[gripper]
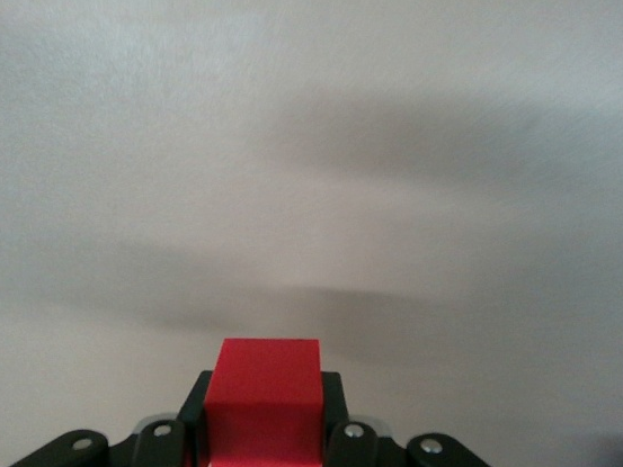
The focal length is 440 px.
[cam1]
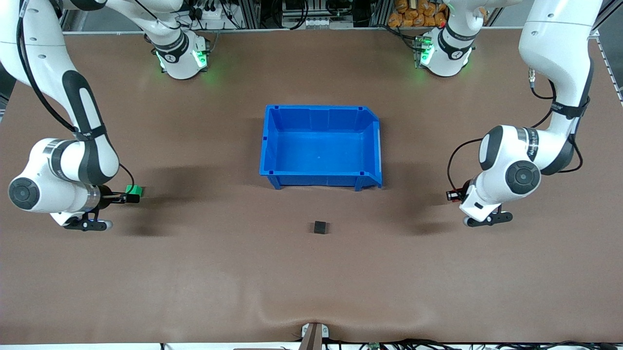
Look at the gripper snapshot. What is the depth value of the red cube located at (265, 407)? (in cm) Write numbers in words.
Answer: Thirteen centimetres
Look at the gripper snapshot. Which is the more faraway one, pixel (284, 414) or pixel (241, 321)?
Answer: Pixel (241, 321)
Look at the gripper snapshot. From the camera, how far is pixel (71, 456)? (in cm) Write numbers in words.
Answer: Ten centimetres
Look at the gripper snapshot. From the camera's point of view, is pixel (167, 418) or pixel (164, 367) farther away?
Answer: Pixel (164, 367)
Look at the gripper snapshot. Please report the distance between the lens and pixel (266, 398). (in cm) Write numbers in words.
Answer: Thirteen centimetres
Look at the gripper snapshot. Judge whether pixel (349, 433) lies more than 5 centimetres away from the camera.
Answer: Yes
